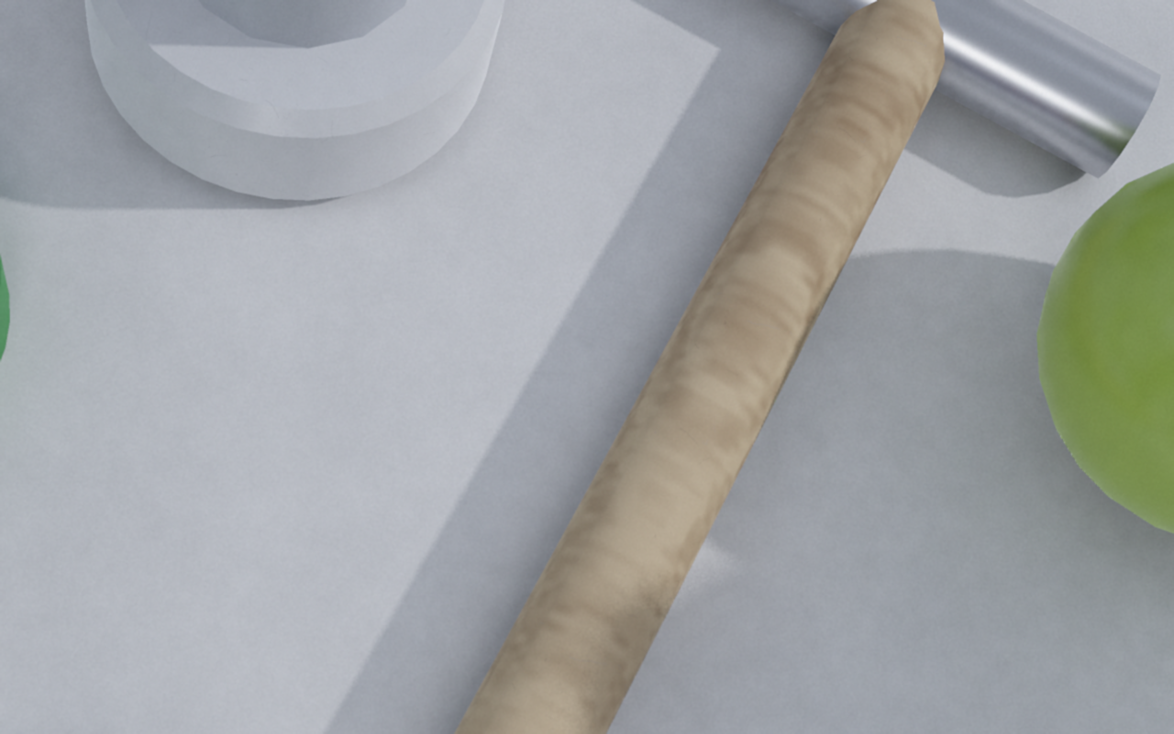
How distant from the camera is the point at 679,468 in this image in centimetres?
37.1

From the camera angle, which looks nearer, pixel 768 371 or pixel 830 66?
pixel 768 371

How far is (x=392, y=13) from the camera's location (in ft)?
1.262

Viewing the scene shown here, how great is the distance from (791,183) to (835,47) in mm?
40

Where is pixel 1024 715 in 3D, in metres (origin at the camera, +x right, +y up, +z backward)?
(0.089, -0.071, -0.392)

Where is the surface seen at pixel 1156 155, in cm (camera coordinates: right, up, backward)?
(13.2, 4.9, -44.9)

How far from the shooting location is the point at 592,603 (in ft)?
1.173

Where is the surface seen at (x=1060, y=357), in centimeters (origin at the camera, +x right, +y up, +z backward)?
(9.3, 0.2, -38.1)

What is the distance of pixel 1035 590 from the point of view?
40.3 centimetres

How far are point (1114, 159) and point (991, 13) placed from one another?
0.138ft

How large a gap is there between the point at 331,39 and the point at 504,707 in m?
0.134

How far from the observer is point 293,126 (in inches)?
14.77

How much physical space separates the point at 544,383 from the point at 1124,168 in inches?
5.89

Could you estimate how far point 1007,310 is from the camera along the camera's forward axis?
427mm

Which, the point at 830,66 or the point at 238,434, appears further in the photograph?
the point at 830,66

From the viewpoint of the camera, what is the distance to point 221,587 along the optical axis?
14.64 inches

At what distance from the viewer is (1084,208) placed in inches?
17.34

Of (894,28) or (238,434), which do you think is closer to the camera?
(238,434)

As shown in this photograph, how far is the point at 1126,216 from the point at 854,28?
0.079m

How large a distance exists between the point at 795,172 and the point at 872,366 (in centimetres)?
4.6

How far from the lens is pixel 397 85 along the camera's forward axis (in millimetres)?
380
